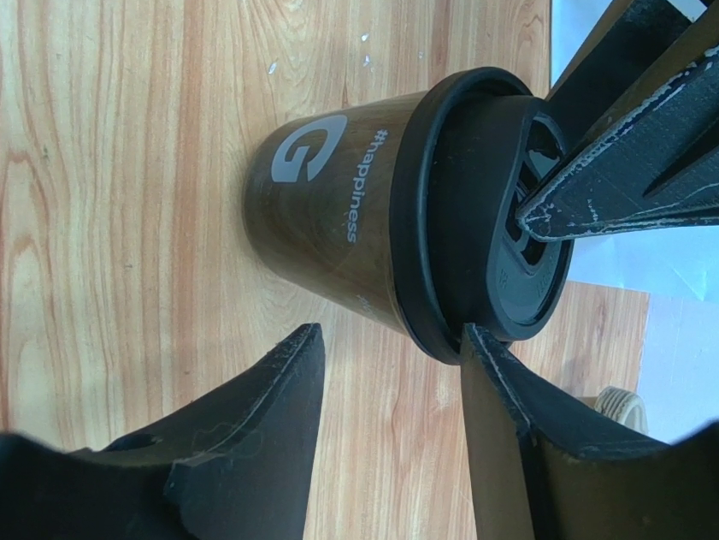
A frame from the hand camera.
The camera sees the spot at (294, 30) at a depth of 22.1 cm.
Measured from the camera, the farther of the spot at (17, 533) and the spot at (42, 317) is the spot at (42, 317).
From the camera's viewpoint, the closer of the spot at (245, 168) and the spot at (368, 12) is the spot at (245, 168).
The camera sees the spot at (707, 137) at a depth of 14.0 cm.
